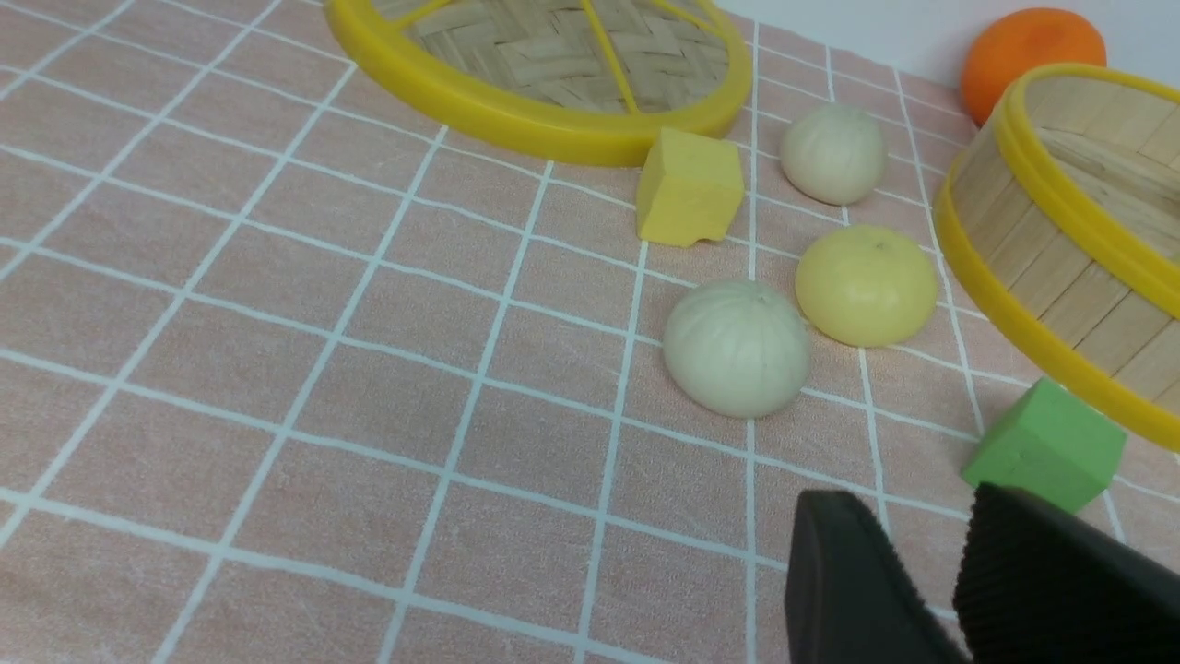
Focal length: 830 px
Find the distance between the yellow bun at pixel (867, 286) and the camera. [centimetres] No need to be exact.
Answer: About 32 centimetres.
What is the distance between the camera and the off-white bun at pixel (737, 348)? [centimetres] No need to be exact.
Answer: That's 28 centimetres.
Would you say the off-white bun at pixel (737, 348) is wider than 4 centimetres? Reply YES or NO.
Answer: YES
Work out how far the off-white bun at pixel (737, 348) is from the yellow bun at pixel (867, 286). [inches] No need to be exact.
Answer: That's roughly 3 inches.
